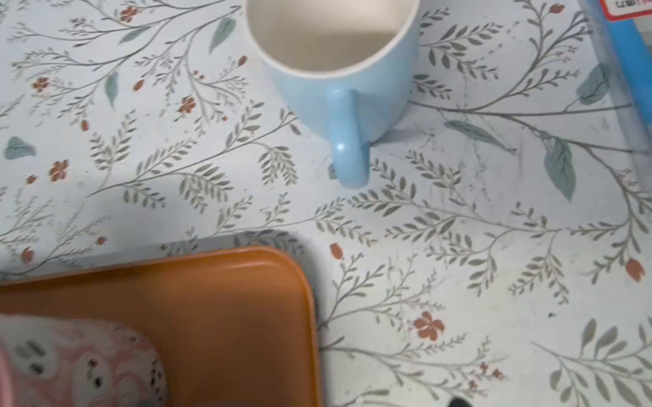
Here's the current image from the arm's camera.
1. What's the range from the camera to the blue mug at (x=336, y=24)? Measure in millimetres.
about 254 mm
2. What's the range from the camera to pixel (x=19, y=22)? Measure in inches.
about 14.5 in
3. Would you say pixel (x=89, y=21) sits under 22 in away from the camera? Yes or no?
yes
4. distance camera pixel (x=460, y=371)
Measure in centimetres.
about 24.1 cm
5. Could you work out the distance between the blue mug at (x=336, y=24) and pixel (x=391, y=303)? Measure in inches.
about 6.1 in
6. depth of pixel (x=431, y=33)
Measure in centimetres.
about 29.6 cm
